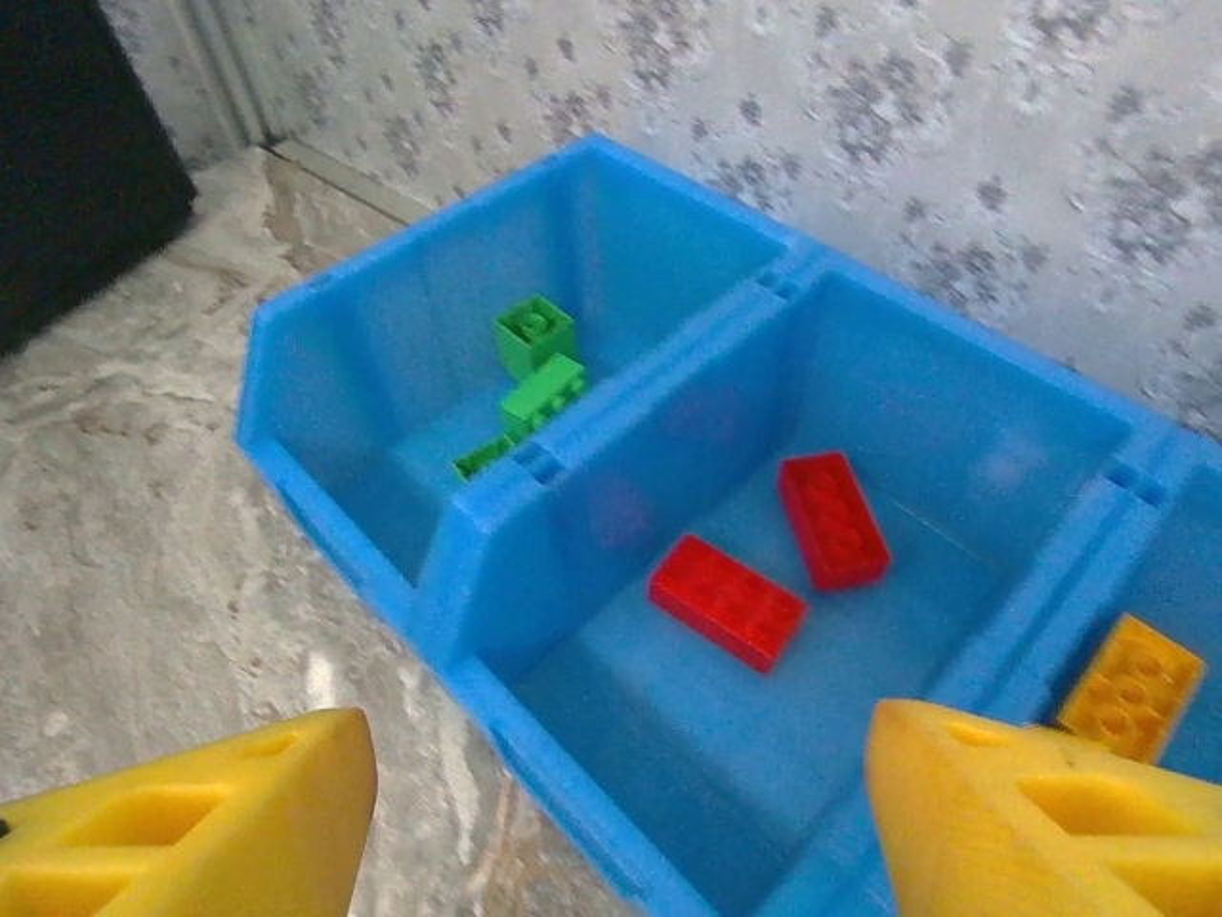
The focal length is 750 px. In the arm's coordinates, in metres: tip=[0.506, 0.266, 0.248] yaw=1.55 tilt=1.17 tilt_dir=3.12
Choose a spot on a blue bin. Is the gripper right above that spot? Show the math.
Blue bin: at (516, 486)
Where the gripper would land: below the picture
Offset right in the picture ≈ -0.035 m
Offset up in the picture ≈ 0.128 m
Picture right, in the arm's axes = (cos(yaw), sin(yaw)) = (cos(1.55), sin(1.55)) = (0.021, 1.000)
Picture up, in the arm's axes = (-sin(yaw), cos(yaw)) = (-1.000, 0.021)
Move = offset right · picture right + offset up · picture up = -0.035 · (0.021, 1.000) + 0.128 · (-1.000, 0.021) = (-0.129, -0.032) m
Goal = tip + move = (0.506, 0.266) + (-0.129, -0.032) = (0.377, 0.234) m
Distance to move = √((-0.129)² + (-0.032)²) = 0.133 m
Lined up (within 0.02 m)? 0.133 ≥ 0.02, so no
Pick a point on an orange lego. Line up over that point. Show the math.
Orange lego: at (1129, 682)
Where the gripper would land: below the picture
Offset right in the picture ≈ 0.201 m
Offset up in the picture ≈ 0.091 m
Picture right, in the arm's axes = (cos(yaw), sin(yaw)) = (cos(1.55), sin(1.55)) = (0.021, 1.000)
Picture up, in the arm's axes = (-sin(yaw), cos(yaw)) = (-1.000, 0.021)
Move = offset right · picture right + offset up · picture up = 0.201 · (0.021, 1.000) + 0.091 · (-1.000, 0.021) = (-0.087, 0.203) m
Goal = tip + move = (0.506, 0.266) + (-0.087, 0.203) = (0.419, 0.469) m
Distance to move = √((-0.087)² + 0.203²) = 0.221 m
Lined up to begin with (within 0.02 m)? 0.221 ≥ 0.02, so no
